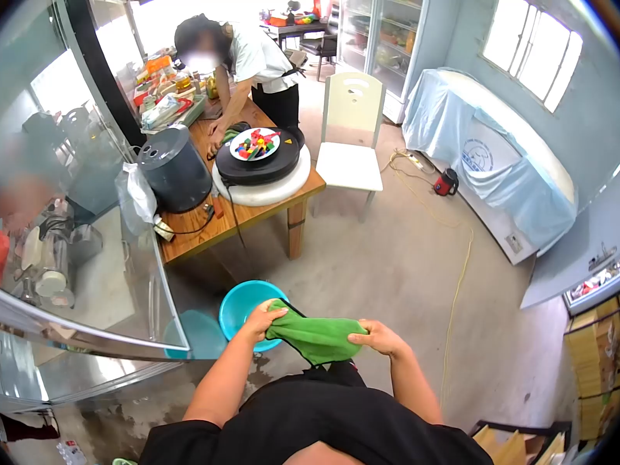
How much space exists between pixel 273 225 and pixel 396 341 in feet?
3.646

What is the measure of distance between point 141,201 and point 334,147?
121.0 centimetres

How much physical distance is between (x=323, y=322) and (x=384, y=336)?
13.8cm

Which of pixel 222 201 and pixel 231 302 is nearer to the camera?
pixel 222 201

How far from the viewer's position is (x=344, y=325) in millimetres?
478

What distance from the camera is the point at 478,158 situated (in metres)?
1.447

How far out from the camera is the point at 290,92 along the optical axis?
3.781ft

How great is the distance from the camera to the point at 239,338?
456 mm

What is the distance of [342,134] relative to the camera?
195.7cm

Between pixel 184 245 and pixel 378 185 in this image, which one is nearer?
pixel 184 245

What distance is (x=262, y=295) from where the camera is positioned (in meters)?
1.124

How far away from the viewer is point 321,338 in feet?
1.592

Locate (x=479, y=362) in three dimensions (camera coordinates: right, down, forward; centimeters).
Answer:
(111.8, 82.8, 107.3)

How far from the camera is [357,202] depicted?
1.668 m

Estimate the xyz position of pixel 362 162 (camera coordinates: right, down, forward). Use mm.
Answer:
(330, -444, 1432)

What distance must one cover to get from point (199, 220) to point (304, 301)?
864mm

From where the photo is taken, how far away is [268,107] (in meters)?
1.178

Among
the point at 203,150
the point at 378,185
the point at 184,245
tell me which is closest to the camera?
the point at 184,245

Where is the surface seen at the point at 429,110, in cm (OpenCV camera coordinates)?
(101.9, -102.4, 162.9)

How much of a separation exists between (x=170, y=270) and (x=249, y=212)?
377mm

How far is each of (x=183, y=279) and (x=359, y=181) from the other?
3.386 feet

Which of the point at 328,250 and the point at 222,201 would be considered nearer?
the point at 222,201

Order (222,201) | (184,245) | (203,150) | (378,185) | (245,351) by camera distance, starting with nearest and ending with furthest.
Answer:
(245,351), (184,245), (222,201), (203,150), (378,185)
